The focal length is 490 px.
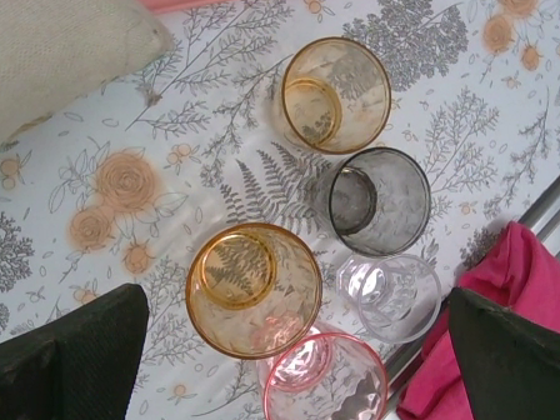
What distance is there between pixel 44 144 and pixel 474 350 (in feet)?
1.054

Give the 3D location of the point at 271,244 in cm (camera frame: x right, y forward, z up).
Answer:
(-0.6, 37.7, -2.7)

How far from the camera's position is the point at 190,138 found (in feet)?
1.212

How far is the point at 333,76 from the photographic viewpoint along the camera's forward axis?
0.374 meters

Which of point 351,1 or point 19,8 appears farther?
point 351,1

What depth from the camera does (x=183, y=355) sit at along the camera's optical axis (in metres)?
0.374

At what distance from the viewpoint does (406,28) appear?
1.327 feet

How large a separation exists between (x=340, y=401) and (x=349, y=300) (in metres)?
0.079

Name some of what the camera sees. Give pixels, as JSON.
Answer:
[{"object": "pink glass", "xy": [325, 394]}, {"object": "smoky grey glass", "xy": [380, 201]}, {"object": "amber glass", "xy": [334, 94]}, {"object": "small clear glass", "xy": [395, 296]}, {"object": "wider orange glass", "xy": [253, 290]}]

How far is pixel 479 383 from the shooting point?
0.389ft

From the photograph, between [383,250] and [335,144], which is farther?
[335,144]

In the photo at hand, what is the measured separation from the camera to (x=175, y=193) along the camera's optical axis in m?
0.368

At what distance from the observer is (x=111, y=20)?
0.893 ft

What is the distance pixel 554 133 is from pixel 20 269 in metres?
0.457

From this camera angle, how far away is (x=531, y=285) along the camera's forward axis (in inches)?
14.97

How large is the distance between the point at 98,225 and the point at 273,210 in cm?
13.0

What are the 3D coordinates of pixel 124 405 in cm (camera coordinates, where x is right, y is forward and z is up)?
(-4.2, 12.9, -5.2)

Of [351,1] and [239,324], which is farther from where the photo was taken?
[351,1]
